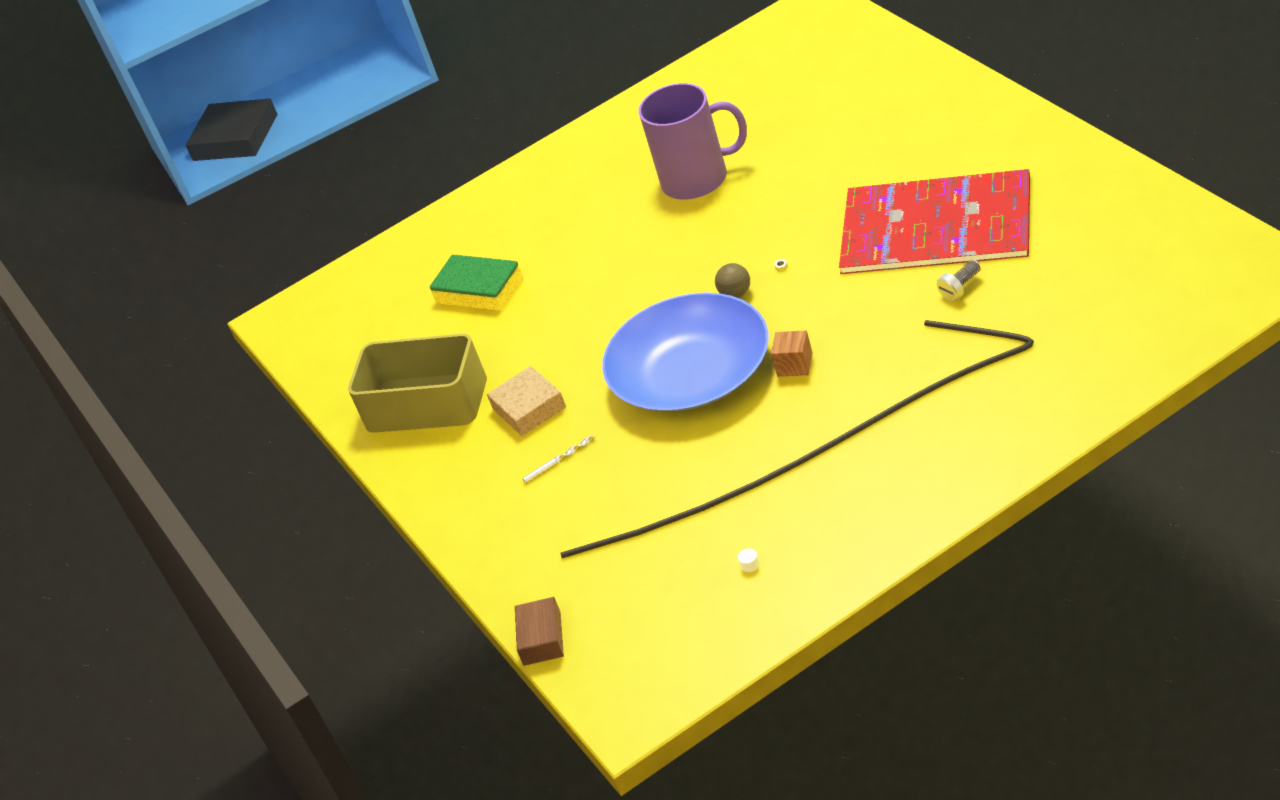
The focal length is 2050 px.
Operator: The bin length (meters)?
Robot: 0.15 m
Operator: Looking at the bowl, how wide is it (meters)?
Robot: 0.18 m
Operator: How wide should I open the fingers to get around the box at (526,400) (meters)?
Robot: 0.07 m
